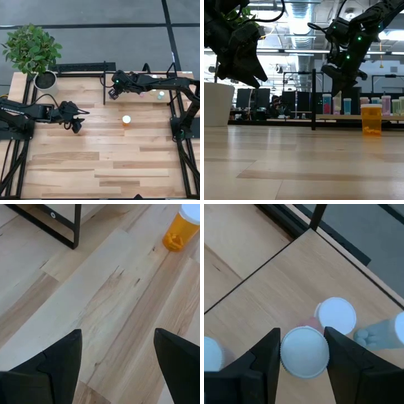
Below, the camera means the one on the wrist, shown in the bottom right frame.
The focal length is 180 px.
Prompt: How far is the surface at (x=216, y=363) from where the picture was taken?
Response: Maybe 9.7 cm.

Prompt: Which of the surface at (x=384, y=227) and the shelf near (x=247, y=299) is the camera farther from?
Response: That's the surface at (x=384, y=227).

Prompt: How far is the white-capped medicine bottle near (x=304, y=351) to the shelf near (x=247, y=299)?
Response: Just about 10.2 cm.

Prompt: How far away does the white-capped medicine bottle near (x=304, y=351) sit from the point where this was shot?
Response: About 9.3 cm.

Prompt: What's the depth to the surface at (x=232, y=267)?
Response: It's 22.7 cm away.

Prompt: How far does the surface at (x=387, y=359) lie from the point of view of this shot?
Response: That's 18.9 cm.

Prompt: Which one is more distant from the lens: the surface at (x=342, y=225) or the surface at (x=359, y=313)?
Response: The surface at (x=342, y=225) is more distant.

